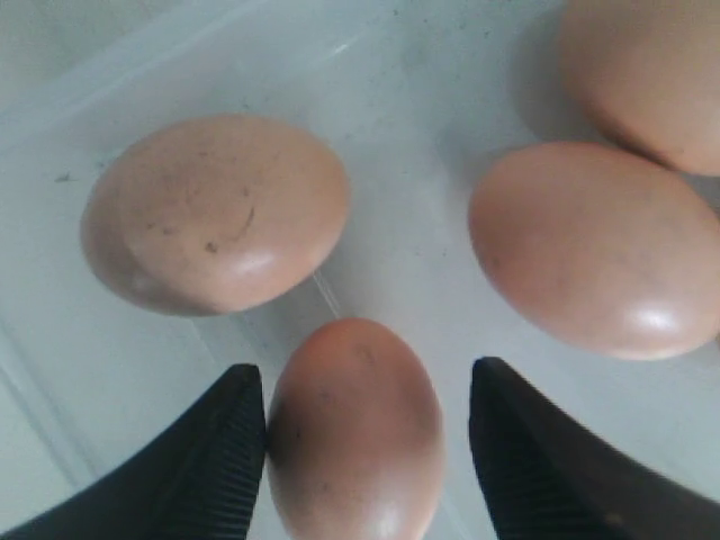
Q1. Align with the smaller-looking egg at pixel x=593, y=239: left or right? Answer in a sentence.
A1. Relative to my fingers, the smaller-looking egg at pixel x=593, y=239 is on my right.

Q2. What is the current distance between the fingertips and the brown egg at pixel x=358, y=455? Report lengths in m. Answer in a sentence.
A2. The gap from the gripper tips to the brown egg at pixel x=358, y=455 is around 0.013 meters.

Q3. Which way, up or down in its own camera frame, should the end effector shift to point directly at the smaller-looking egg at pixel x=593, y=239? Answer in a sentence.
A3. Per the wrist feed, pointing the jaws at the smaller-looking egg at pixel x=593, y=239 needs a move up.

